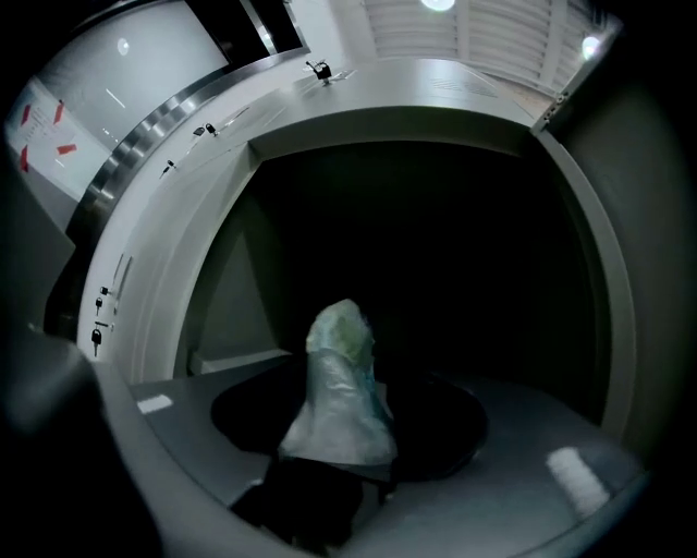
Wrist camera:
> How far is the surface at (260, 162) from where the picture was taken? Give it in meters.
Close to 0.141 meters.
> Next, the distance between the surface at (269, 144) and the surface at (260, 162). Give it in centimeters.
About 2.3 centimeters.
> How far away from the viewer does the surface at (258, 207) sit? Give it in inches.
Roughly 6.7 inches from the viewpoint.
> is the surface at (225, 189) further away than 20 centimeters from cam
Nope.
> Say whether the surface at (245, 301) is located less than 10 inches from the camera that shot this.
Yep.
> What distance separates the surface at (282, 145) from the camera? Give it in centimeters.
It's 12.6 centimeters away.
